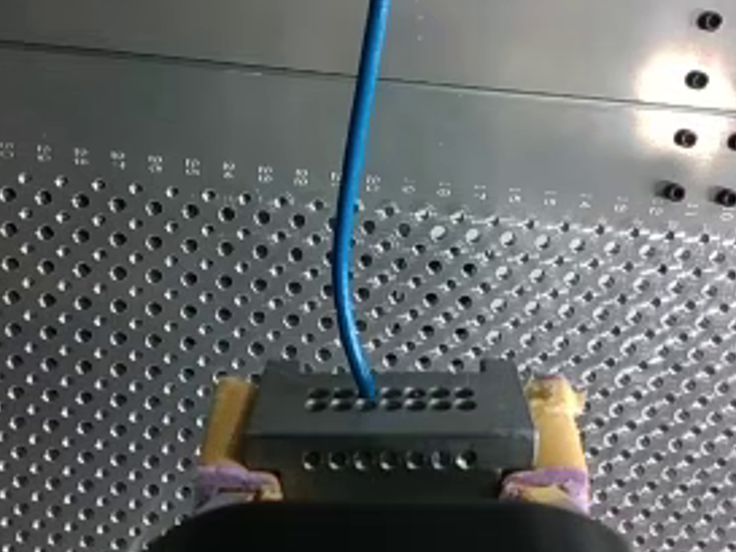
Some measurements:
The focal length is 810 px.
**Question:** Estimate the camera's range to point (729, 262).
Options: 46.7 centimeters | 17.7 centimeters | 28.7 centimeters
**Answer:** 46.7 centimeters

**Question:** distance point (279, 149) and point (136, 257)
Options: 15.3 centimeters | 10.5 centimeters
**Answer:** 10.5 centimeters

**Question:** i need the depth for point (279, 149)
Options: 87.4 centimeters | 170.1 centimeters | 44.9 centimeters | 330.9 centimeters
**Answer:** 44.9 centimeters

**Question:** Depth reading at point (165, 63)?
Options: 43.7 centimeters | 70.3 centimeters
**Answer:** 43.7 centimeters

